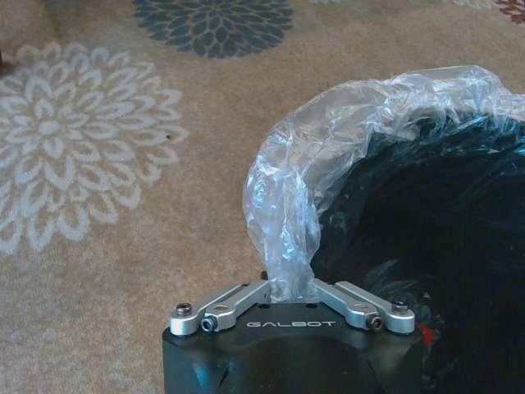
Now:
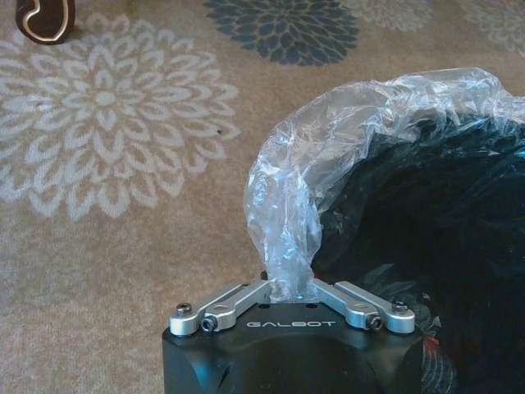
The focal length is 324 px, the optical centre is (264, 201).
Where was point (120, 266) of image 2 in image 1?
[90, 286]
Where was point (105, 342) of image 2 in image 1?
[88, 361]
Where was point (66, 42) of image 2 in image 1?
[1, 79]
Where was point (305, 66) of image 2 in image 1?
[244, 55]
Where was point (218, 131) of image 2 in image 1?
[167, 137]
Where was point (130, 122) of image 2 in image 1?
[78, 146]
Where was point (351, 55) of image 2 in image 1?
[288, 36]
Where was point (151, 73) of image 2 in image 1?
[91, 93]
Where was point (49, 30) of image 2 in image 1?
out of view
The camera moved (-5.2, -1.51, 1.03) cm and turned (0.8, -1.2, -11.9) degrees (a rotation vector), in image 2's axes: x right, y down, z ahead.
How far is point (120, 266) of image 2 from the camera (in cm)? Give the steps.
Same point in image 1: (90, 286)
Lens distortion: small
With the camera's turn undone = (90, 286) rotated by (-0.8, 1.2, 11.9) degrees = (84, 253)
Shift in x = 84 - 120 = -36 px
Pixels from centre = 84 - 264 = -180 px
Depth = (focal length * move right - pixels from centre * move ahead) / shift = (324 * (-5.2) - (-180) * 1.03) / (-36) = (-1684.8 - (-185.4)) / (-36) = -1499.4 / (-36) = 41.7 cm
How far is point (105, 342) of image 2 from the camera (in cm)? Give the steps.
Same point in image 1: (88, 361)
Lens distortion: small
With the camera's turn undone = (88, 361) rotated by (-0.8, 1.2, 11.9) degrees = (66, 326)
Shift in x = 66 - 105 = -39 px
Pixels from centre = 66 - 264 = -198 px
Depth = (focal length * move right - pixels from centre * move ahead) / shift = (324 * (-5.2) - (-198) * 1.03) / (-39) = (-1684.8 - (-203.94)) / (-39) = -1480.86 / (-39) = 38.0 cm
